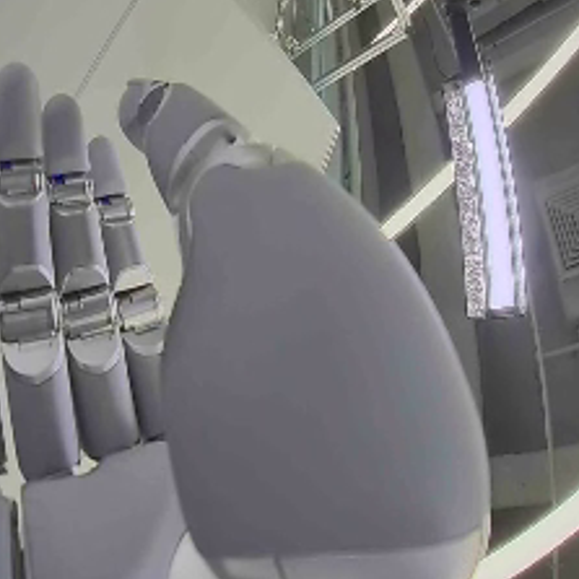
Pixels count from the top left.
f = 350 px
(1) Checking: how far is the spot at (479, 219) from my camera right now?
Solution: 64.0 cm
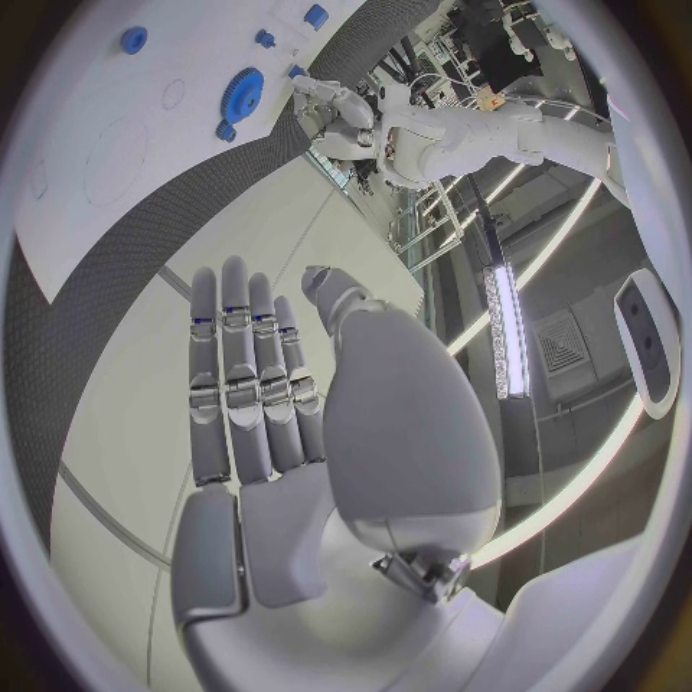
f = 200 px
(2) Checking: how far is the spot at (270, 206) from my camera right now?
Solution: 106.2 cm
